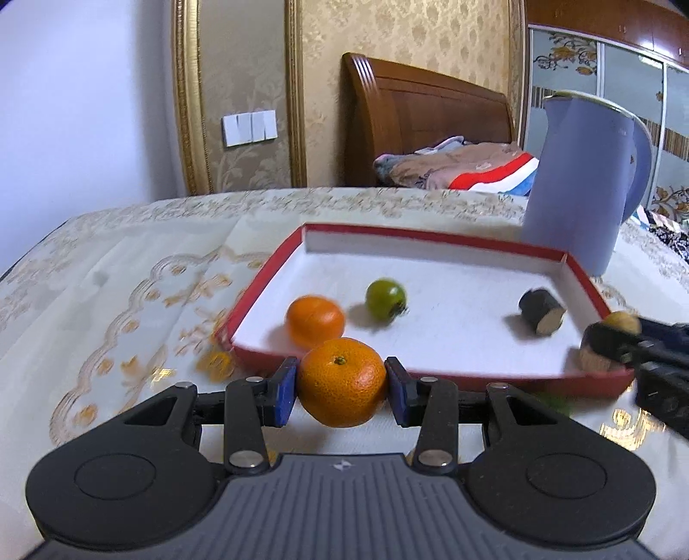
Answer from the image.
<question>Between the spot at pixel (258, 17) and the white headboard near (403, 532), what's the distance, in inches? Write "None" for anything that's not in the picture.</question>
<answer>None</answer>
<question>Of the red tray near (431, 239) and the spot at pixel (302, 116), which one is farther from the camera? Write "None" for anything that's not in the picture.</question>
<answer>Of the spot at pixel (302, 116) and the red tray near (431, 239), the one farther from the camera is the spot at pixel (302, 116).</answer>
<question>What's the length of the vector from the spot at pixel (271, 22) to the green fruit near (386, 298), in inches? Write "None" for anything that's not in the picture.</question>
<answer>The 3D distance between the spot at pixel (271, 22) and the green fruit near (386, 298) comes to 37.1 in.</answer>
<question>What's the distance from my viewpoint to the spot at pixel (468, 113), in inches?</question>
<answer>The distance between the lens and the spot at pixel (468, 113) is 61.7 in.</answer>
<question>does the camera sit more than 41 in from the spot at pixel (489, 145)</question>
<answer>Yep</answer>
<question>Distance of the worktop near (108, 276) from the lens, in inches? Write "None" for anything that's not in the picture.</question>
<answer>The worktop near (108, 276) lies at roughly 13.1 in from the camera.</answer>
